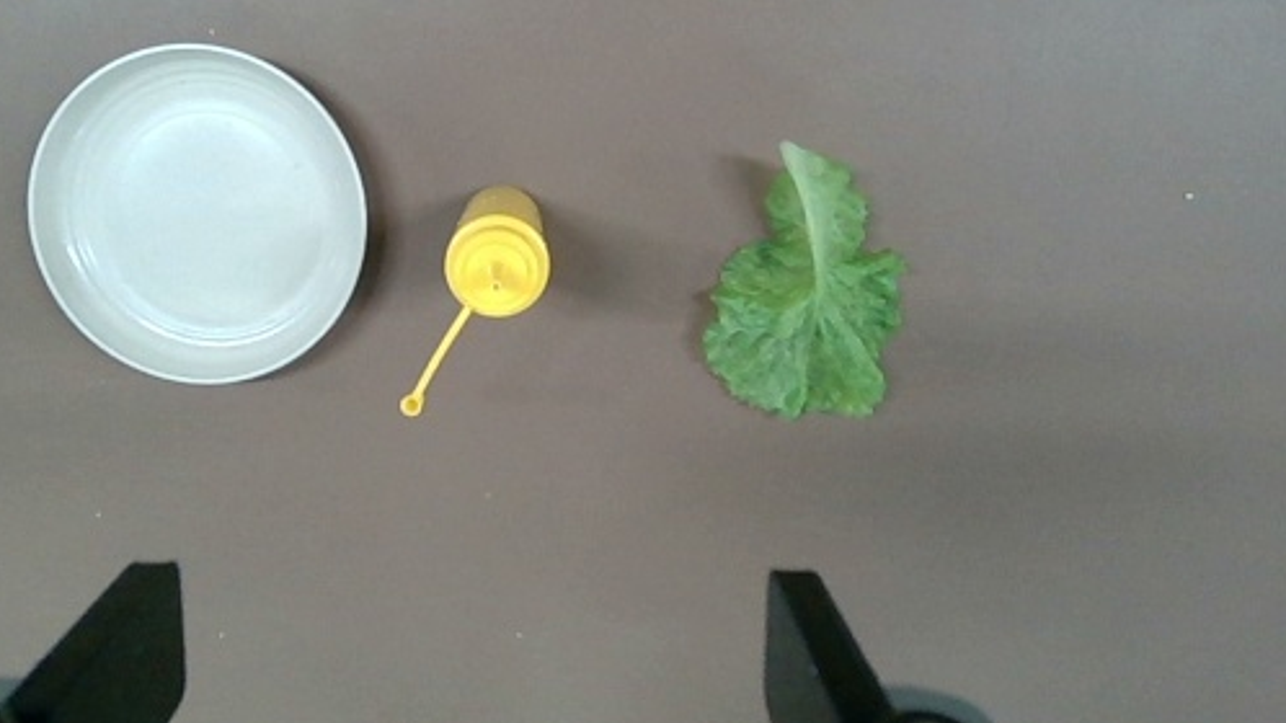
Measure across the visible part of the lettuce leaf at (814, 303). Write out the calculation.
Actual size ≈ 13.9 cm
Endpoints: (769, 412), (860, 195)
Size in the image = √((860 − 769)² + (412 − 195)²) = 235 px
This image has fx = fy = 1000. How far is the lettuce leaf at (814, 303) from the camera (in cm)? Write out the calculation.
Depth = focal length × actual size ÷ size in the image = 1000 × 13.9 ÷ 235 = 59.1 cm
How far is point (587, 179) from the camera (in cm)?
59.3
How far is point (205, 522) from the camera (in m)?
0.630
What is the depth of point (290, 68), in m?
0.587
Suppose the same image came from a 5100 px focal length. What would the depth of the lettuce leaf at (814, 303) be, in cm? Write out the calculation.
Depth = focal length × actual size ÷ size in the image = 5100 × 13.9 ÷ 235 = 301.7 cm
